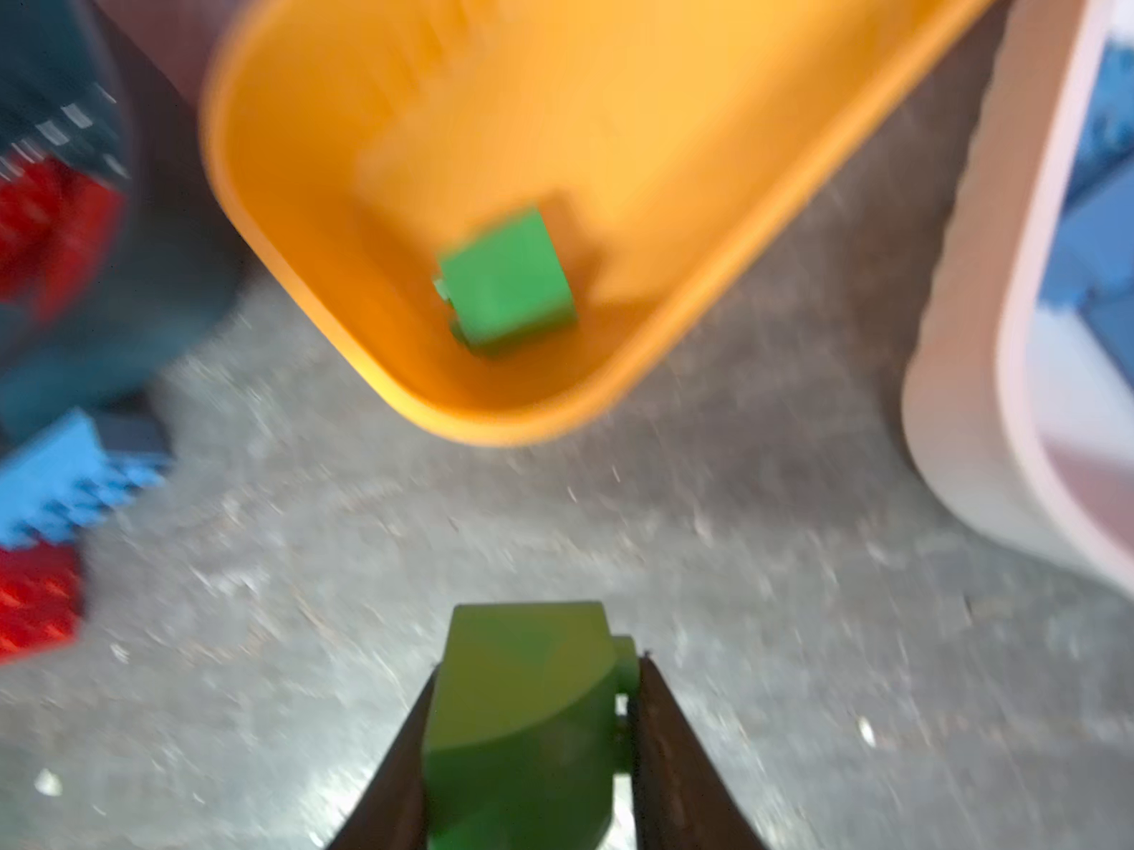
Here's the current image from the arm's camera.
[INFO] the green lego at pixel (x=503, y=284) width across: 0.039 m.
[INFO] the red lego at pixel (x=11, y=592) depth (from camera): 0.193 m.
[INFO] proximity winner the yellow tub at pixel (x=398, y=120) vs the green lego at pixel (x=503, y=284): The green lego.
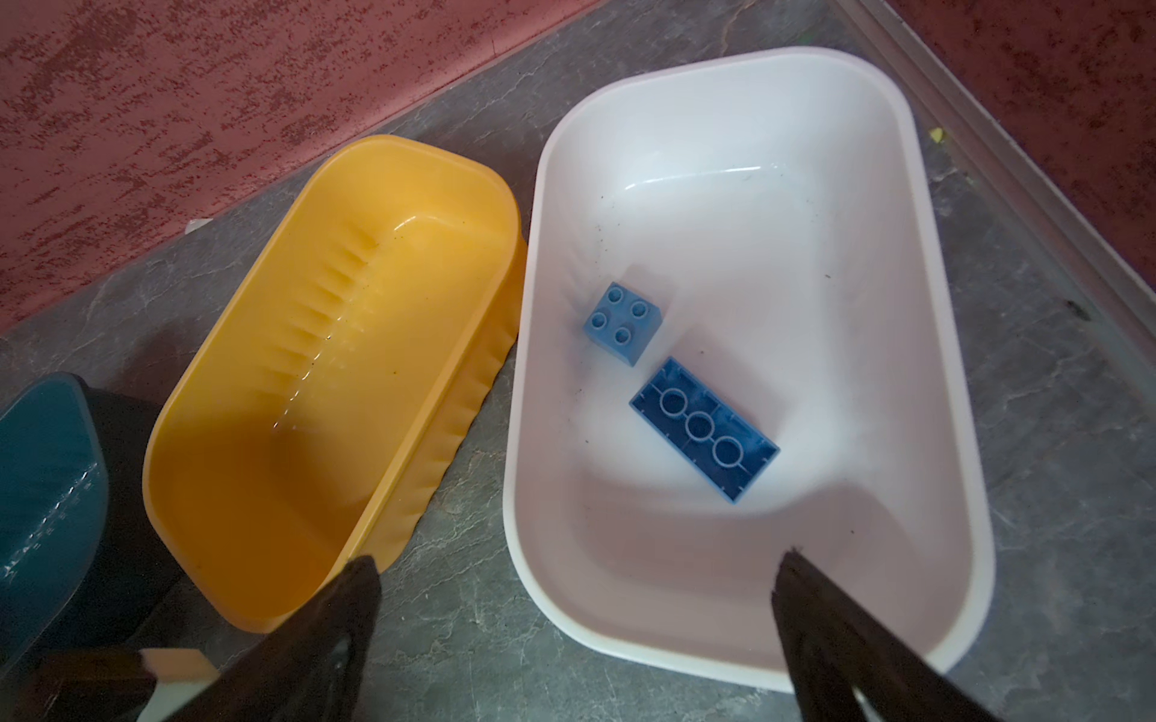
[INFO] the small blue brick at pixel (x=624, y=322) width across: 0.034 m.
[INFO] the white container at pixel (x=732, y=182) depth (from camera): 0.244 m.
[INFO] proximity winner the yellow container at pixel (x=319, y=412) vs the blue lego at pixel (x=704, y=429): The blue lego.
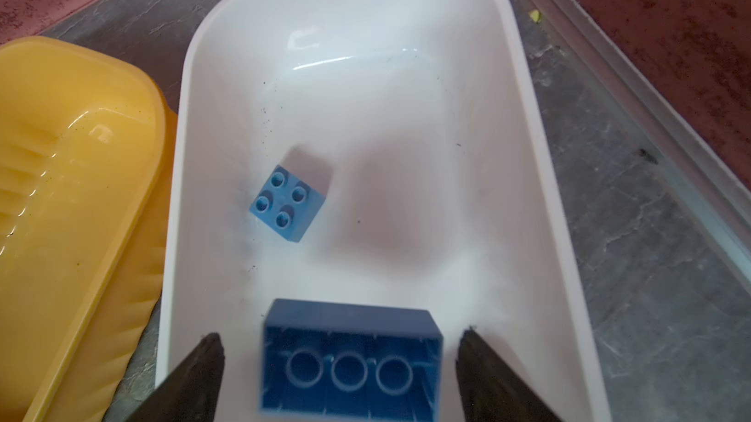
[INFO] the small blue brick at pixel (x=287, y=202) depth (from camera): 0.181 m.
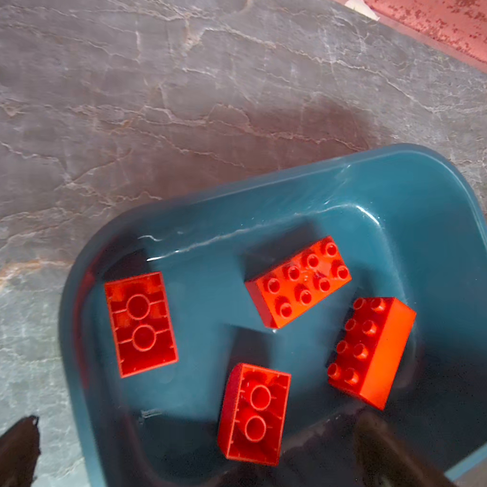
[INFO] the red lego at pixel (x=252, y=418) depth (from camera): 0.184 m.
